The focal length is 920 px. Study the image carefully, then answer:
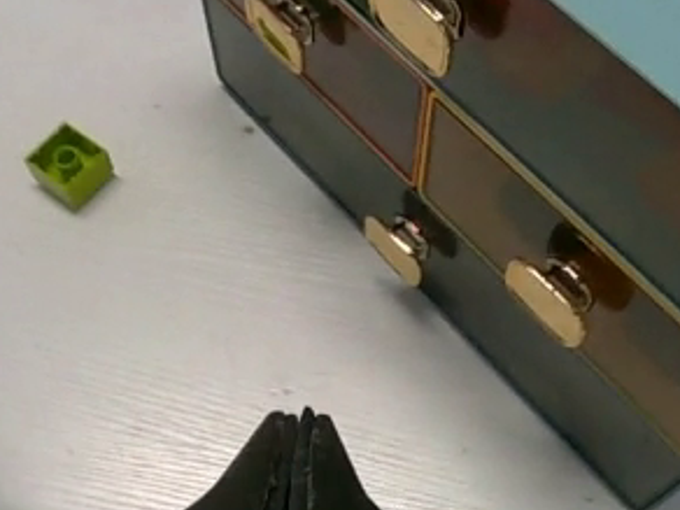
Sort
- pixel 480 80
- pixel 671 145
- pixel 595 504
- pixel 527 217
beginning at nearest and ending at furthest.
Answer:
pixel 671 145
pixel 480 80
pixel 527 217
pixel 595 504

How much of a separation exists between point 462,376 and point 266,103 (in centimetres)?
17.8

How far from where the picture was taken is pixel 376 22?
34.2 cm

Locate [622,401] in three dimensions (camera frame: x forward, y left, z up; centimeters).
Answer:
(36.0, -11.3, -5.9)

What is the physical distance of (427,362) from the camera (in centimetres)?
45.5

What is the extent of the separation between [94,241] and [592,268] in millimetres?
277

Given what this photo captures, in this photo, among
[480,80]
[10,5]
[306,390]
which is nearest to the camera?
[480,80]

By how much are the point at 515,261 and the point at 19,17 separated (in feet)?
1.230

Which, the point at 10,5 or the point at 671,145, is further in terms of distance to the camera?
the point at 10,5

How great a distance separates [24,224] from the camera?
1.627ft

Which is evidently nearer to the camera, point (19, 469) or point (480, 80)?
point (480, 80)

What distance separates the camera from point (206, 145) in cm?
51.9

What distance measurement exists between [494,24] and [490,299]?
152 mm

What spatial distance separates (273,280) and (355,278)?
0.043 metres

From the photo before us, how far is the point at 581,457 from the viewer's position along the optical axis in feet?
1.412

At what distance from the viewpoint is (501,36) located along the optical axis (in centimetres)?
28.8

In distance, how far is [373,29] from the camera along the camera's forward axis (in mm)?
351

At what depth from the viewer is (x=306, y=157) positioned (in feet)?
1.621

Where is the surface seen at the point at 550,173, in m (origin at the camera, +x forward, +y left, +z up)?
(0.311, -0.071, 0.027)

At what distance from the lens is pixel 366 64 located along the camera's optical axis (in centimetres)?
37.4

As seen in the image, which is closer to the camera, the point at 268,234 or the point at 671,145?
the point at 671,145

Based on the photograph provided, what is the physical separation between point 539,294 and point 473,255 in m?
0.063

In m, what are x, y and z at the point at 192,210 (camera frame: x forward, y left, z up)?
(0.499, 0.080, 0.023)
